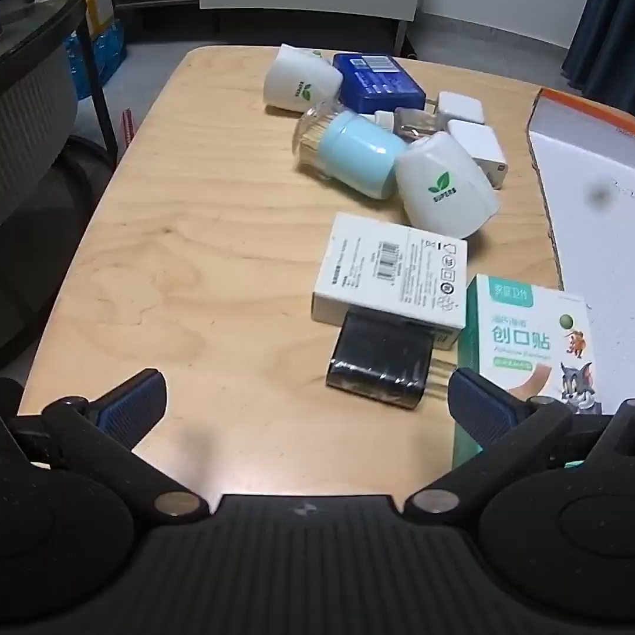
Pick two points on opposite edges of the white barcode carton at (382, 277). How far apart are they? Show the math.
Physical size ≈ 7.3 cm
Edges: (321, 264), (465, 296)
Size in the image = √((465 - 321)² + (296 - 264)²) = 148 px
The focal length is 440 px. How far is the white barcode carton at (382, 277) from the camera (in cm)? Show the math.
Distance from the camera = focal length · physical size / size in the image = 440 · 7.3 / 148 = 21.7 cm
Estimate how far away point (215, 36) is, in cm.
125.6
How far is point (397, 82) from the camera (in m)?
0.32
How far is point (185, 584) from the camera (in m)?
0.04
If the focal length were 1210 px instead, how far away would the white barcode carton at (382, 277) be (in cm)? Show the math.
Distance from the camera = focal length · physical size / size in the image = 1210 · 7.3 / 148 = 59.7 cm
